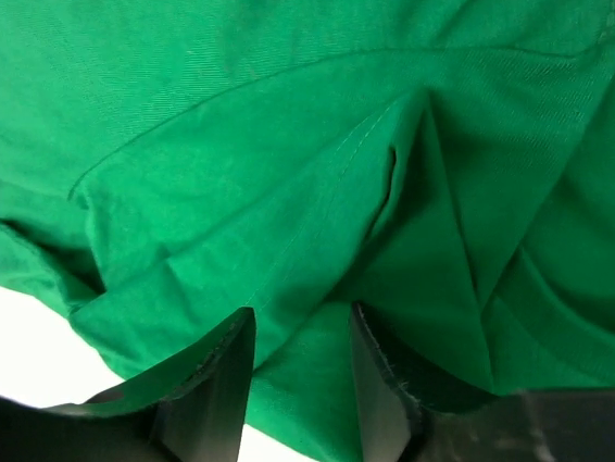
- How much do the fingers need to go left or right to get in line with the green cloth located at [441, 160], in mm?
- From here, 36 mm right.
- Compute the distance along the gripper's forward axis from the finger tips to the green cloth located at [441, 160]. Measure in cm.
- Close to 0.6 cm.
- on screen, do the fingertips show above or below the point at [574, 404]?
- In the picture, the fingertips are above the point at [574, 404].
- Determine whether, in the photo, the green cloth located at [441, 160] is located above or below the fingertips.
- In the photo, the green cloth located at [441, 160] is above the fingertips.
